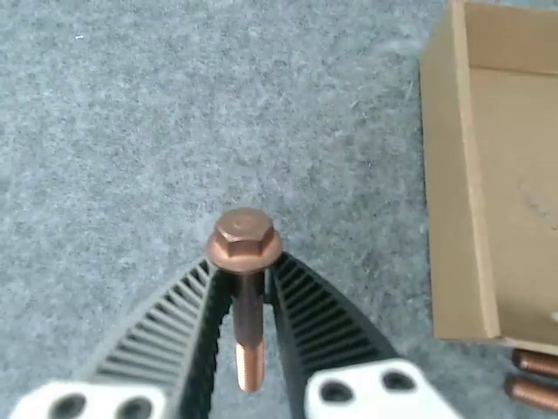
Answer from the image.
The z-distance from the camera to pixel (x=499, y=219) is 20 centimetres.
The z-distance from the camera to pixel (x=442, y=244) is 18 centimetres.
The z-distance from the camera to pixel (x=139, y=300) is 18 centimetres.
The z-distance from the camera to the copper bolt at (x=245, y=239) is 11 centimetres.
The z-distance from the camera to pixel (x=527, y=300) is 19 centimetres.
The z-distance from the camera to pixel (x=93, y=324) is 18 centimetres.
